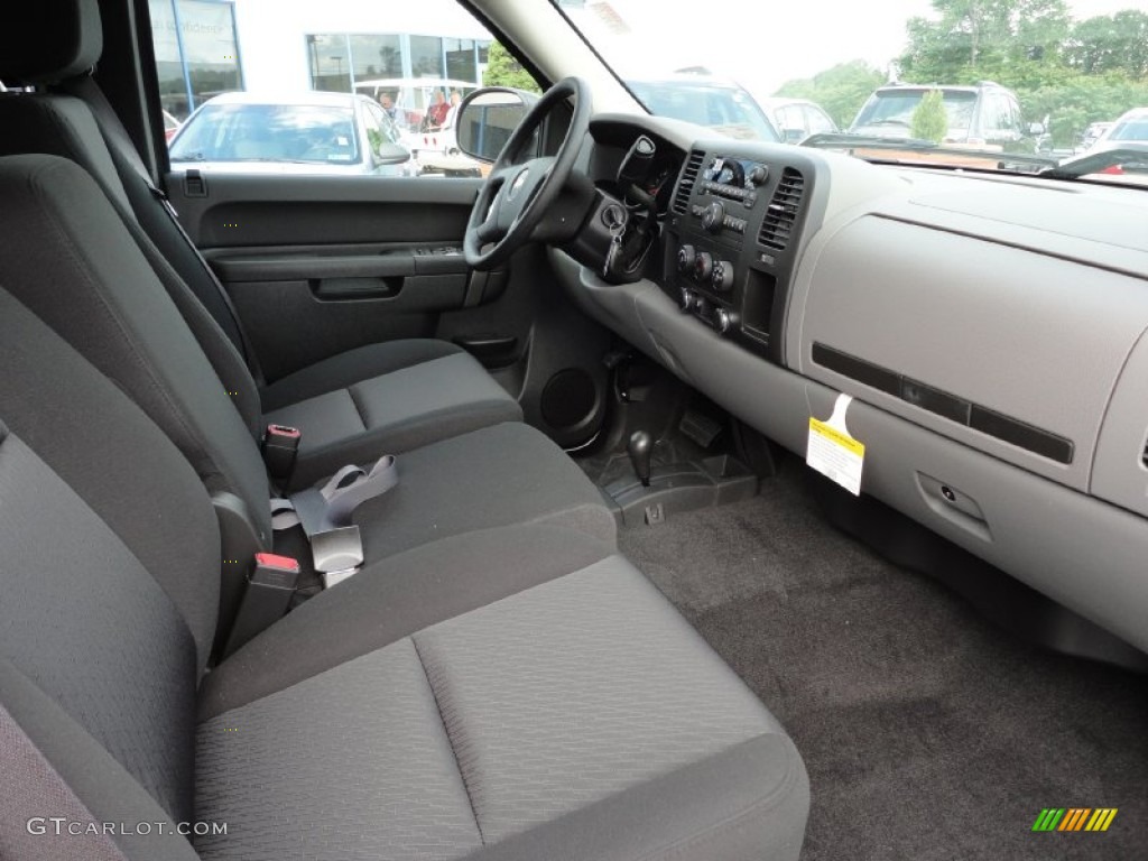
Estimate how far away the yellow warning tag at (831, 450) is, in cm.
157.7
